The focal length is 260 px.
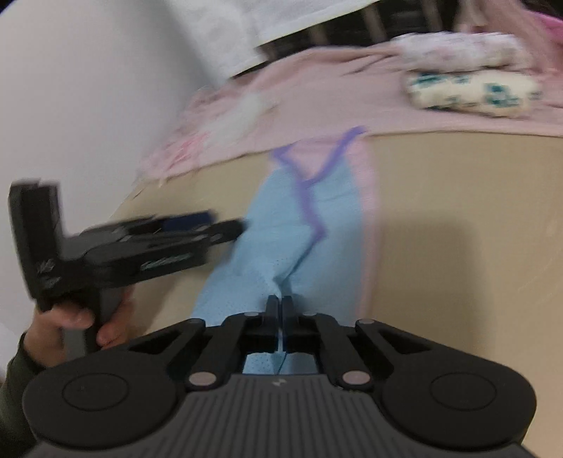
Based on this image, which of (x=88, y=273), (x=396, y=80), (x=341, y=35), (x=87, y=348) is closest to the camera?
(x=88, y=273)

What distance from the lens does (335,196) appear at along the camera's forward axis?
229mm

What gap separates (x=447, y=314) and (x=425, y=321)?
0.014 meters

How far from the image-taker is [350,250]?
188mm

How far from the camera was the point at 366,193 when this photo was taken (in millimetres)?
219

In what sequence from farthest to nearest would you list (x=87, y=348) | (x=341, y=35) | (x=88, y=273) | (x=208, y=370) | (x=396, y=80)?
(x=341, y=35) → (x=396, y=80) → (x=87, y=348) → (x=88, y=273) → (x=208, y=370)

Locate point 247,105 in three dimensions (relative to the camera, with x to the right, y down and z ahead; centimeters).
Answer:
(-5.6, -22.5, 40.0)

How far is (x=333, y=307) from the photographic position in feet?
0.537

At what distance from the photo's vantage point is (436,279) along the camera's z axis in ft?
0.472

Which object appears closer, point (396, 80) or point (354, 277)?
point (354, 277)

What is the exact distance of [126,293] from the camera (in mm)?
194

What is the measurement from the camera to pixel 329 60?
448 mm

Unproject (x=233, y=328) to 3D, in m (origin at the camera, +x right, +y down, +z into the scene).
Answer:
(-0.016, 0.030, 0.085)

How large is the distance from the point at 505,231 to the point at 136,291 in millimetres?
357

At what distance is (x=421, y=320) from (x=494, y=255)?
69mm

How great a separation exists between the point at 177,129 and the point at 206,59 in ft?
1.067

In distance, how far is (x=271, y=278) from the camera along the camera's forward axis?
18.6 cm

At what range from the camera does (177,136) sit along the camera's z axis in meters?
0.580

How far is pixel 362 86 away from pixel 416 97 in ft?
0.487

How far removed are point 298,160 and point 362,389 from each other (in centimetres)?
27.3

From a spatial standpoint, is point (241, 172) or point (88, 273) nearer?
point (88, 273)

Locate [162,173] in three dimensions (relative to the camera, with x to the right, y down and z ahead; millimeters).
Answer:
(-234, -130, 474)

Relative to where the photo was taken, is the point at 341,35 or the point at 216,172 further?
the point at 341,35
